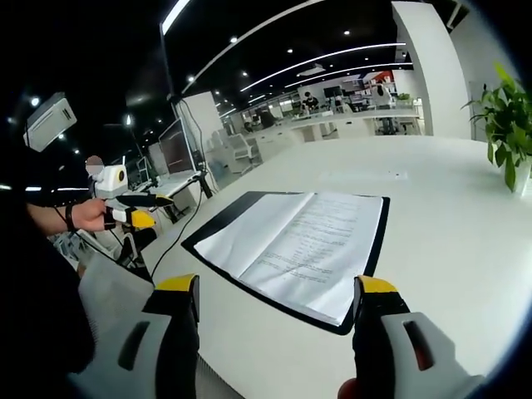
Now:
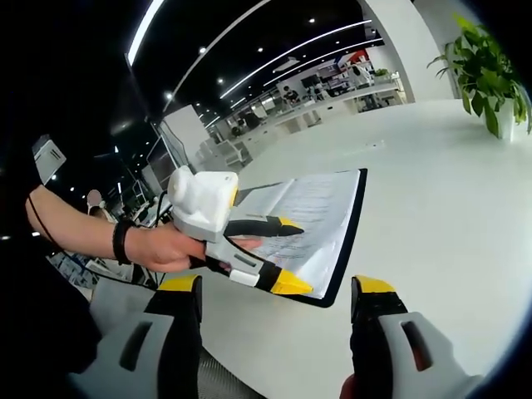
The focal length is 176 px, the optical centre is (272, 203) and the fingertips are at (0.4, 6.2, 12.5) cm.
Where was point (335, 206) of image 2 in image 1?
[357, 232]
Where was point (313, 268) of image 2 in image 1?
[335, 297]
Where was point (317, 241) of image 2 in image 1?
[338, 266]
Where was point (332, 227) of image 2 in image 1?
[355, 254]
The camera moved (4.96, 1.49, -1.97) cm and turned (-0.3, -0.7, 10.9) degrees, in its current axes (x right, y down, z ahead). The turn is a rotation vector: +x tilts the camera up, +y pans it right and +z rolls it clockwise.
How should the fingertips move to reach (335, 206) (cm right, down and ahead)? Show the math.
In image 1: (357, 232)
Lens distortion: too large to triangulate
Depth by eye ≈ 30.7 cm
Right of the camera ≈ 11.5 cm
Down from the camera ≈ 0.6 cm
Offset = (right, down, depth) - fingertips = (11.5, 0.6, 30.7) - (0.4, 6.2, 12.5) = (11.1, -5.6, 18.2) cm
Between the fingers? no
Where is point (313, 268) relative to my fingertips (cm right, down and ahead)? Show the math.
In image 1: (335, 297)
Lens distortion: too large to triangulate
Depth by eye ≈ 21.4 cm
Right of the camera ≈ 5.4 cm
Down from the camera ≈ 8.5 cm
Offset = (right, down, depth) - fingertips = (5.4, 8.5, 21.4) - (0.4, 6.2, 12.5) = (5.0, 2.3, 8.9) cm
Between the fingers? no
